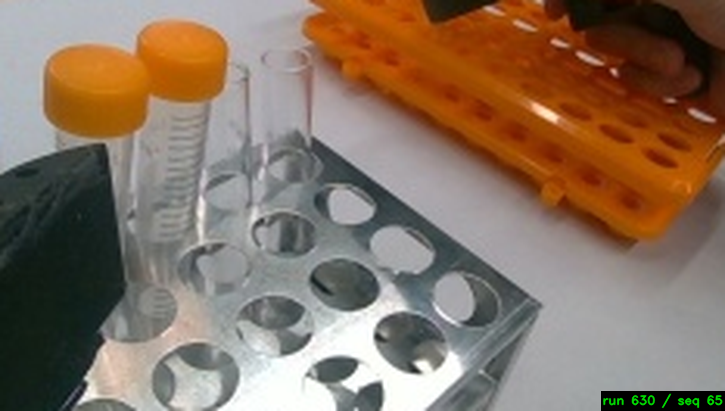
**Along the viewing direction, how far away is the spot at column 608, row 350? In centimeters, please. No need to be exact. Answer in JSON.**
{"estimate_cm": 28}

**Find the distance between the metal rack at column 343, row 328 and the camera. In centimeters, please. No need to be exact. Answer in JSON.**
{"estimate_cm": 17}

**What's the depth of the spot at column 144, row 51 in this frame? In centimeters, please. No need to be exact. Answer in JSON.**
{"estimate_cm": 15}

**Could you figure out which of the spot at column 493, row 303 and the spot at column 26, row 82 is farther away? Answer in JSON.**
{"estimate": "spot at column 26, row 82"}

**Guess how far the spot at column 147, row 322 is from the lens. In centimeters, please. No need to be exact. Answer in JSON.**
{"estimate_cm": 16}

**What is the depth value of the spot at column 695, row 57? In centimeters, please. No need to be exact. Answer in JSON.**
{"estimate_cm": 33}

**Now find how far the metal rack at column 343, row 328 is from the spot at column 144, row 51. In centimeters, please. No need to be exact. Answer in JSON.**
{"estimate_cm": 8}

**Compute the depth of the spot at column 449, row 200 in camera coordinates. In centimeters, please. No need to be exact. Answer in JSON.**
{"estimate_cm": 34}

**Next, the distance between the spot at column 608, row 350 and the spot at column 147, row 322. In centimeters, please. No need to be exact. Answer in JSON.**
{"estimate_cm": 20}

